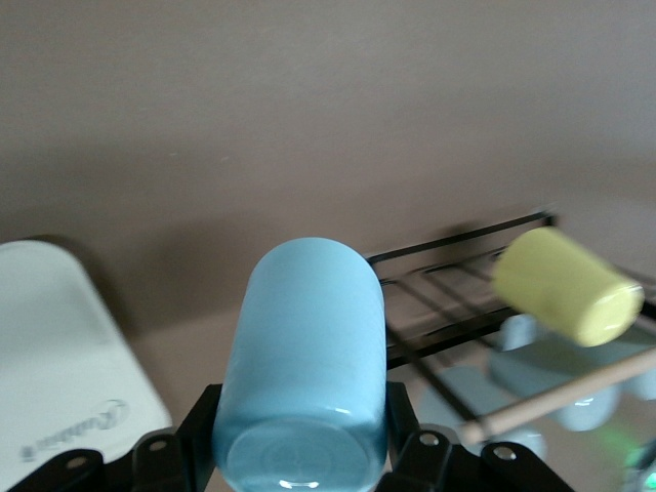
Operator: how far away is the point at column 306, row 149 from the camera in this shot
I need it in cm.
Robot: 34 centimeters
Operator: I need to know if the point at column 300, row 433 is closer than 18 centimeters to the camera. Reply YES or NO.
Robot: YES
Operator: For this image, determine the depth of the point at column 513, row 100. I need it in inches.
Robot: 15 inches
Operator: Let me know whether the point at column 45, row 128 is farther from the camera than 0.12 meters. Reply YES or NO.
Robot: YES
